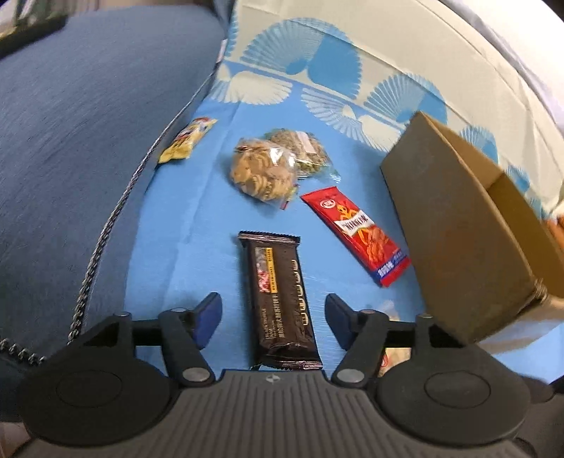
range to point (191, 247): 8.6 inches
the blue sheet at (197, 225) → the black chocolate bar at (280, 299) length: 4.1 inches
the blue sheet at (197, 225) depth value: 9.3 inches
